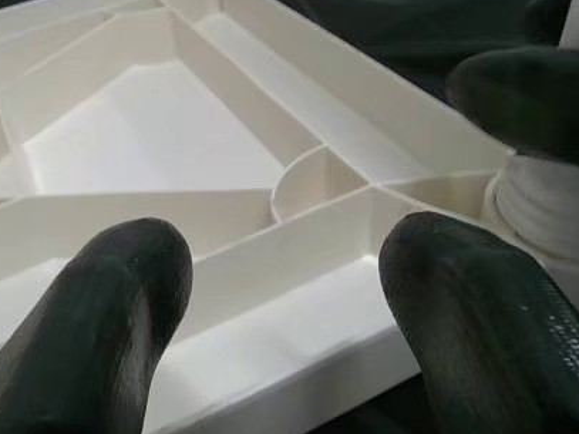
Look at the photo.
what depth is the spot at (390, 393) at 0.173 m
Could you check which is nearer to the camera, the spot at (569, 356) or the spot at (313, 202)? the spot at (569, 356)
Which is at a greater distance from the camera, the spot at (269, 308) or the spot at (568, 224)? the spot at (269, 308)
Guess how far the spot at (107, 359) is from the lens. 0.063 m
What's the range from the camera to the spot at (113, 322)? 0.066 m
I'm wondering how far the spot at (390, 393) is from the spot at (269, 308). 0.043 m
